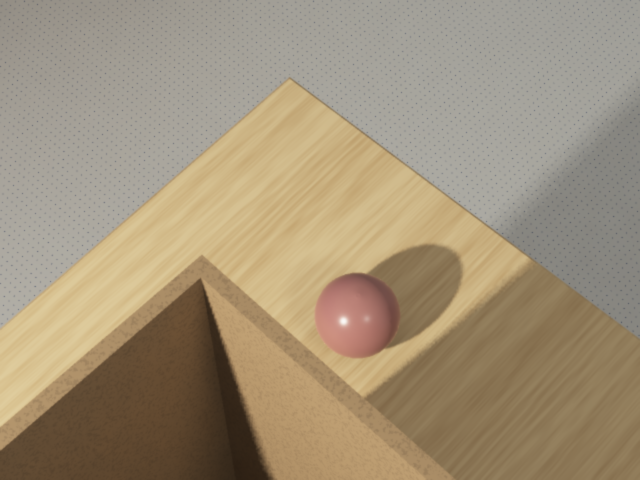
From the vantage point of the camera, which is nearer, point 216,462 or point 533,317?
point 216,462

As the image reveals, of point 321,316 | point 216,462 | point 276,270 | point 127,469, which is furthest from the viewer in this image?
point 276,270

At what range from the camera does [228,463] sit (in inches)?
21.99

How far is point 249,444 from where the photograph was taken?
1.709 ft

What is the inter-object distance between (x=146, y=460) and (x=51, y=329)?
0.622 ft

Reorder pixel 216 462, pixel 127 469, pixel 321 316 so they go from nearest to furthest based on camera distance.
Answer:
pixel 127 469 → pixel 216 462 → pixel 321 316

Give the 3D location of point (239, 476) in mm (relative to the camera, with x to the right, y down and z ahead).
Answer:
(-33, 97, 570)

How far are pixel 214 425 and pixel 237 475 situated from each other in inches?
2.36

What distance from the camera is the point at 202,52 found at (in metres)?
1.772

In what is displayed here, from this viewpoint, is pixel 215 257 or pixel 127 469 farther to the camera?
pixel 215 257

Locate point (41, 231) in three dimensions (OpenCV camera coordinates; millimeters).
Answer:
(-329, -10, 1641)

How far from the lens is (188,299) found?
0.429 meters

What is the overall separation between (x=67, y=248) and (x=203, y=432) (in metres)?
1.145

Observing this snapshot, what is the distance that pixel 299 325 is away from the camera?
663mm

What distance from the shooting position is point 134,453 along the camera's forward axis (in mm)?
476

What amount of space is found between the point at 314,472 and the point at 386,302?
163 millimetres

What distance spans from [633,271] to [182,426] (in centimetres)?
118.8

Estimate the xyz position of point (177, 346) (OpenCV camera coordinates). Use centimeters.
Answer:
(-4.6, 3.4, 44.6)

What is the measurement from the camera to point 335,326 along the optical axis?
24.66 inches

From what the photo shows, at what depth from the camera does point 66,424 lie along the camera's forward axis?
0.420 m

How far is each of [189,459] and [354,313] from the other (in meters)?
0.130

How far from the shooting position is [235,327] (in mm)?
434

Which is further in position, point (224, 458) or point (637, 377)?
point (637, 377)
